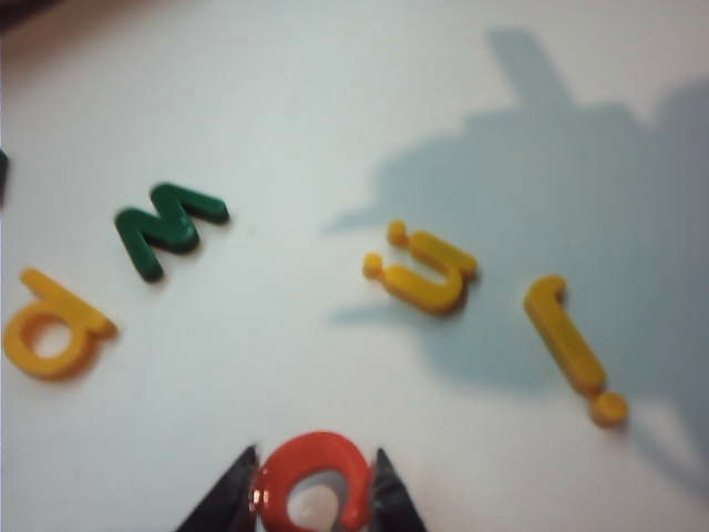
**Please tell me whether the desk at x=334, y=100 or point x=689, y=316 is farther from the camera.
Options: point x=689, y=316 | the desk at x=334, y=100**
the desk at x=334, y=100

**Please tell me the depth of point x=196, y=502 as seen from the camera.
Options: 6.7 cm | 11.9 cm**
11.9 cm

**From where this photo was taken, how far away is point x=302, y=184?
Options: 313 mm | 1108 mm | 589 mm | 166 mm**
166 mm

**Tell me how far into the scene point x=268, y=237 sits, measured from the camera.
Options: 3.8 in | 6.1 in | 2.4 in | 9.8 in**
6.1 in

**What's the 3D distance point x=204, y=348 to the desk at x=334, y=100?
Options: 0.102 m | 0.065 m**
0.102 m

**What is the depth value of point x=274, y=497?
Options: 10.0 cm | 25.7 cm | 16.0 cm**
10.0 cm

